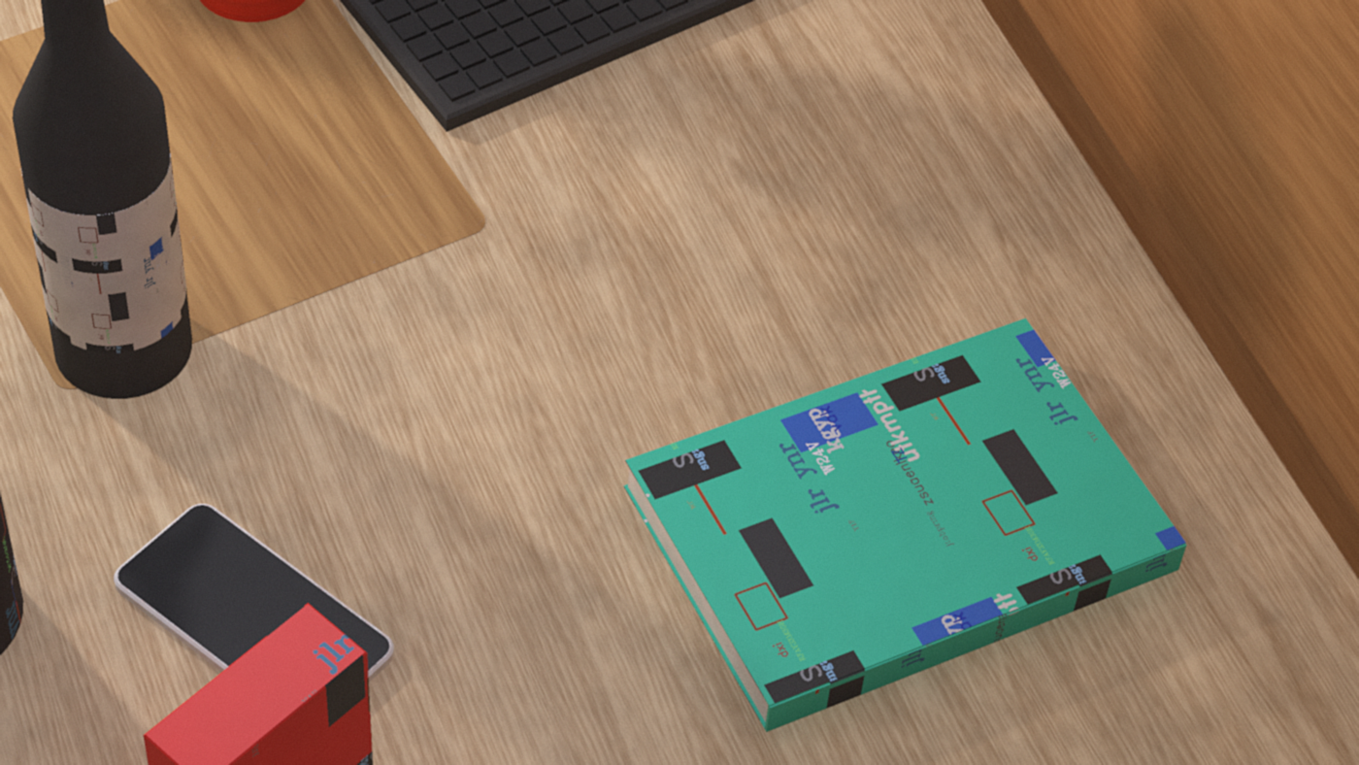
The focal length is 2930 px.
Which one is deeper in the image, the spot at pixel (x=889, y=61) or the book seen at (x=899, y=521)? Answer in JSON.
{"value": "spot at pixel (x=889, y=61)"}
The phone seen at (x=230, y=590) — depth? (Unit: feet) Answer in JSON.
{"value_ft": 5.0}
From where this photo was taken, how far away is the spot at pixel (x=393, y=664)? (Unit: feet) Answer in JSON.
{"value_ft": 4.9}
